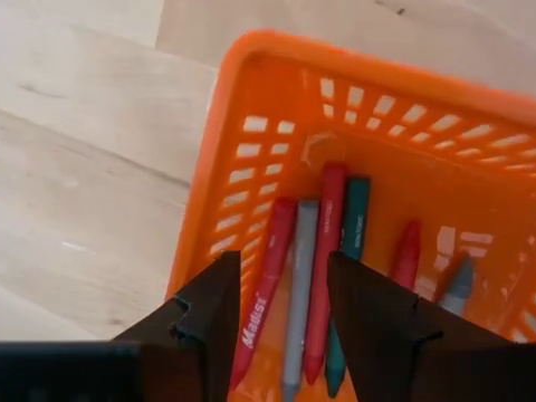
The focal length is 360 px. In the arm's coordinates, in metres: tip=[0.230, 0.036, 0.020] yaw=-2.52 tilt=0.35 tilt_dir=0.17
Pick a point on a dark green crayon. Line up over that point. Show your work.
Dark green crayon: at (360, 183)
Going straight down, the gripper lands at: (305, 240)
Gap right in the picture ≈ 0.018 m
Gap up in the picture ≈ 0.023 m
Picture right, in the arm's axes = (cos(yaw), sin(yaw)) = (cos(-2.52), sin(-2.52)) = (-0.813, -0.582)
Picture up, in the arm's axes = (-sin(yaw), cos(yaw)) = (0.582, -0.813)
Move = gap right * picture right + gap up * picture up = 0.018 * (-0.813, -0.582) + 0.023 * (0.582, -0.813) = (-0.001, -0.029) m
Goal = tip + move = (0.230, 0.036) + (-0.001, -0.029) = (0.229, 0.007) m
Length of the move = sqrt((-0.001)^2 + (-0.029)^2) = 0.029 m
Lined up to begin with (within 0.02 m)? 0.029 >= 0.02, so no
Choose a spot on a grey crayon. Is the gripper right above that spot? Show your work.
Grey crayon: at (307, 212)
Going straight down, the gripper lands at: (305, 240)
Gap right in the picture ≈ 0.000 m
Gap up in the picture ≈ 0.011 m
Picture right, in the arm's axes = (cos(yaw), sin(yaw)) = (cos(-2.52), sin(-2.52)) = (-0.813, -0.582)
Picture up, in the arm's axes = (-sin(yaw), cos(yaw)) = (0.582, -0.813)
Move = gap right * picture right + gap up * picture up = 0.000 * (-0.813, -0.582) + 0.011 * (0.582, -0.813) = (0.006, -0.009) m
Goal = tip + move = (0.230, 0.036) + (0.006, -0.009) = (0.236, 0.027) m
Length of the move = sqrt(0.006^2 + (-0.009)^2) = 0.011 m
Lined up (within 0.02 m)? 0.011 < 0.02, so yes
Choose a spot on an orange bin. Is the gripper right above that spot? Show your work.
Orange bin: at (486, 161)
Going straight down, the gripper lands at: (305, 240)
Gap right in the picture ≈ 0.056 m
Gap up in the picture ≈ 0.031 m
Picture right, in the arm's axes = (cos(yaw), sin(yaw)) = (cos(-2.52), sin(-2.52)) = (-0.813, -0.582)
Picture up, in the arm's axes = (-sin(yaw), cos(yaw)) = (0.582, -0.813)
Move = gap right * picture right + gap up * picture up = 0.056 * (-0.813, -0.582) + 0.031 * (0.582, -0.813) = (-0.027, -0.058) m
Goal = tip + move = (0.230, 0.036) + (-0.027, -0.058) = (0.203, -0.022) m
Length of the move = sqrt((-0.027)^2 + (-0.058)^2) = 0.064 m
Lined up (within 0.02 m)? 0.064 >= 0.02, so no
